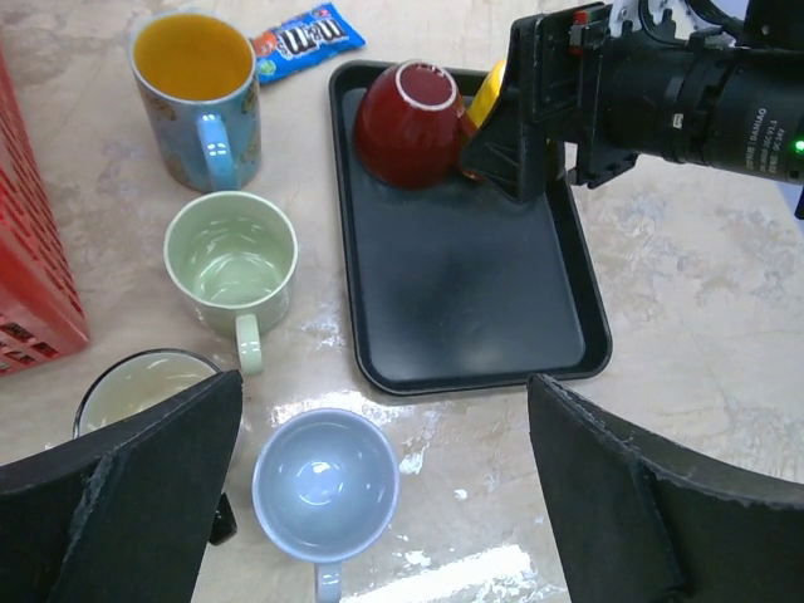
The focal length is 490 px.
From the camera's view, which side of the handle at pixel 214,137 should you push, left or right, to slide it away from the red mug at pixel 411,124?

right

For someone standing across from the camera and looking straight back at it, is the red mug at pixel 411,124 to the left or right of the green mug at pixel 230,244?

left

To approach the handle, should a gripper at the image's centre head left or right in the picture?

left

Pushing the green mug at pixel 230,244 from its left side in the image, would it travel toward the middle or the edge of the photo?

the middle

